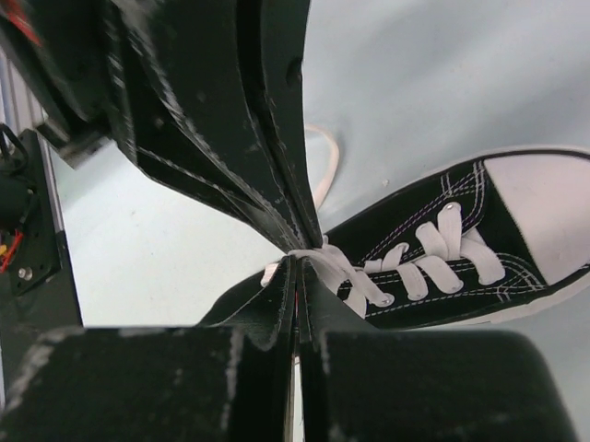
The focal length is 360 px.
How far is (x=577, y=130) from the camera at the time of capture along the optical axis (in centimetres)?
20.3

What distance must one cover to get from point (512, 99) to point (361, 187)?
107mm

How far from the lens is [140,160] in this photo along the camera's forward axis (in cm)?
13.2

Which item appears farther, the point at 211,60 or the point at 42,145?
the point at 42,145

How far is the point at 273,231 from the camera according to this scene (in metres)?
0.144

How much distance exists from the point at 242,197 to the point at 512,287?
0.132m

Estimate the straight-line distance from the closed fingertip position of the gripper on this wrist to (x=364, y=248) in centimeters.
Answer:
7.0

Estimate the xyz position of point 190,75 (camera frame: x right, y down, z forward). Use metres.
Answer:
(-0.023, -0.031, 0.075)

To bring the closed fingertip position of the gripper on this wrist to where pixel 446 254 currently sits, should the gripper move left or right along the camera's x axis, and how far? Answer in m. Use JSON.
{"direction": "right", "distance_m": 0.071}

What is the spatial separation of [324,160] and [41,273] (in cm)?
32.6

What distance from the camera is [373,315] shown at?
175 mm

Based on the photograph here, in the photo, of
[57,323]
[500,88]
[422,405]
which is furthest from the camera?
[57,323]

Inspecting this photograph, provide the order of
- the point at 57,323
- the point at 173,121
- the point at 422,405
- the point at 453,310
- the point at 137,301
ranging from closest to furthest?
the point at 422,405
the point at 173,121
the point at 453,310
the point at 137,301
the point at 57,323

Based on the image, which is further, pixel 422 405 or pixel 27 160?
pixel 27 160

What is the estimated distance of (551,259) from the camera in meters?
0.162

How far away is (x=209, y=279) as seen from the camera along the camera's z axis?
0.958 feet

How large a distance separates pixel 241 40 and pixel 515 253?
0.489 feet

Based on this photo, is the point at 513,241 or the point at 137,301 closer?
the point at 513,241

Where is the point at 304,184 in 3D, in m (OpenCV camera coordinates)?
(0.002, -0.014, 0.131)

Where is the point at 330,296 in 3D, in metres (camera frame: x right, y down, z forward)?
(0.009, 0.021, 0.101)

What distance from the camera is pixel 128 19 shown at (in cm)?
6.3

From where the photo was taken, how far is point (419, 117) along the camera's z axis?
0.799 feet

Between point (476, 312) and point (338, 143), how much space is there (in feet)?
0.486

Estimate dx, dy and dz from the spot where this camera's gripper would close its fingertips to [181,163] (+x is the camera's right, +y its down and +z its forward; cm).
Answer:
(-4.0, -3.8, -2.4)

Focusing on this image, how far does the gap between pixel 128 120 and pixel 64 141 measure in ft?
0.115

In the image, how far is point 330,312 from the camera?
0.291ft

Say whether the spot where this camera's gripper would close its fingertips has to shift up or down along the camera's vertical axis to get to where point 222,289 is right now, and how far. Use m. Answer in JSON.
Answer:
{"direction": "down", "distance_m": 0.035}
